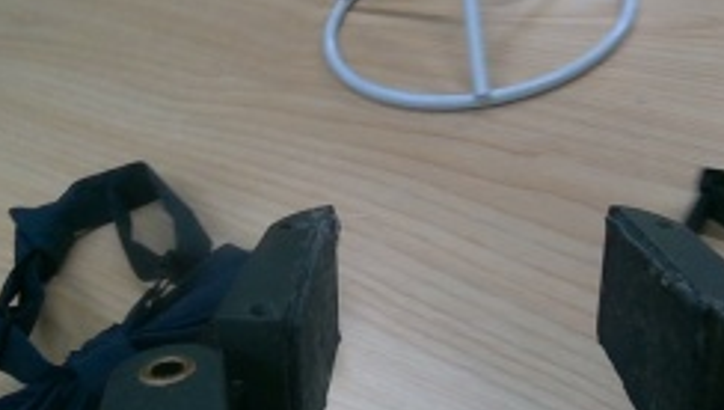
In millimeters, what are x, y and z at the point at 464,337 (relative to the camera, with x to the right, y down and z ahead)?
(29, 37, 178)

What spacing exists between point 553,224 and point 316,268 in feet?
0.415

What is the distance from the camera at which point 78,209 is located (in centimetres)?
24.3

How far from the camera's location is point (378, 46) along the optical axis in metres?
0.287

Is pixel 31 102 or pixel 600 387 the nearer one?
pixel 600 387

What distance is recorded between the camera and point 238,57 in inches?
12.15

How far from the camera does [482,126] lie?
0.772 ft

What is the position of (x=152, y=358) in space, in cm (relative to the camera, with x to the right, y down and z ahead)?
(-2.3, 1.7, 7.4)

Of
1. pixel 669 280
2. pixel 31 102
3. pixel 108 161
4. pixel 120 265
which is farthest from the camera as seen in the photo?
pixel 31 102

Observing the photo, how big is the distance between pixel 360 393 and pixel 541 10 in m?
0.188

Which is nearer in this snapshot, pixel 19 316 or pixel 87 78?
pixel 19 316

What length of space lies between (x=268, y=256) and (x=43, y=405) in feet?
0.385

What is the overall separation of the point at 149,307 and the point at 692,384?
156mm

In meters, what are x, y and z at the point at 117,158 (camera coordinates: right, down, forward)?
(-0.101, -0.019, 0.278)

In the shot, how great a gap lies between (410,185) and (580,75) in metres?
0.080

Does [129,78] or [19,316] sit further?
[129,78]

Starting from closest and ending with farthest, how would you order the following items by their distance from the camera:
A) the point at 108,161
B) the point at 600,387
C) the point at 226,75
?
the point at 600,387, the point at 108,161, the point at 226,75

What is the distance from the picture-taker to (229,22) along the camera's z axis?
0.334m

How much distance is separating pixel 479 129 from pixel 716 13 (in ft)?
0.361

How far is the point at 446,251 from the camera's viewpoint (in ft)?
0.656

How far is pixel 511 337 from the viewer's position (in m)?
0.174

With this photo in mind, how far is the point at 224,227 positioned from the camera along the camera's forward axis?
0.233 meters

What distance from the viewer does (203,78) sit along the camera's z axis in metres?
0.304
